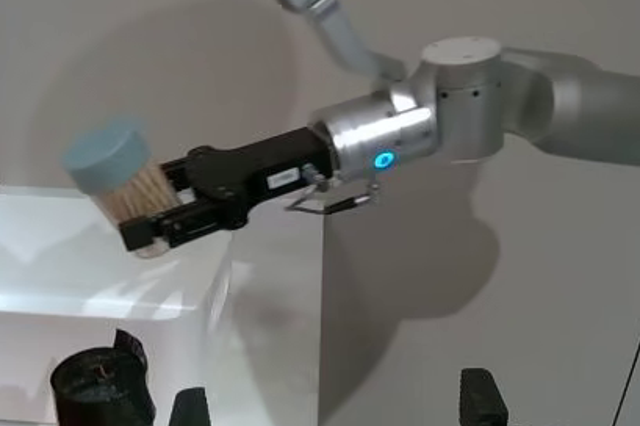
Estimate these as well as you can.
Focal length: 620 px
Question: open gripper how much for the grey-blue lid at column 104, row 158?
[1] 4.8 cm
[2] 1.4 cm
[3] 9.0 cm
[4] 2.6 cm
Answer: [1]

